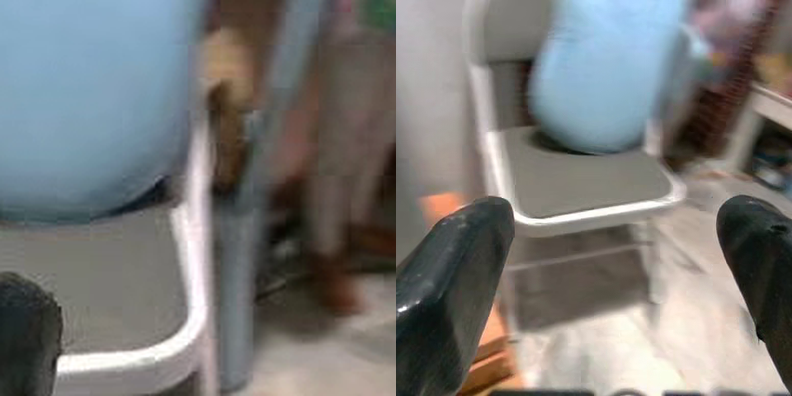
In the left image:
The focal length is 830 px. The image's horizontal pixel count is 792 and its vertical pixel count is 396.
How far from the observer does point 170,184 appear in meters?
0.848

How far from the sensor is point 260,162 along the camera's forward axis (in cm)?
100.0

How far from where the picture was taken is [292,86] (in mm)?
908

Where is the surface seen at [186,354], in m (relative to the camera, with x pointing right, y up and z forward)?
(-0.010, -0.131, 0.690)

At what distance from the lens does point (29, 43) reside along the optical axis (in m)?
0.760

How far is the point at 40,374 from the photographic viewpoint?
96 mm

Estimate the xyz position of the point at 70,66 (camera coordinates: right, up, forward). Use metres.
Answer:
(-0.115, 0.117, 0.765)

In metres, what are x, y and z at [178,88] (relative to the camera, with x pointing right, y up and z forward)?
(-0.019, 0.102, 0.792)

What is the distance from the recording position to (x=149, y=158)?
2.647ft

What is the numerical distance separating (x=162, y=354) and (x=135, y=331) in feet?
0.104

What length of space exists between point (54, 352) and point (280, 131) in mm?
881

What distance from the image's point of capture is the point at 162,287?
736 millimetres

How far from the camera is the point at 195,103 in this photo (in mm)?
822

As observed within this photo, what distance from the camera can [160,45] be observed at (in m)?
0.772
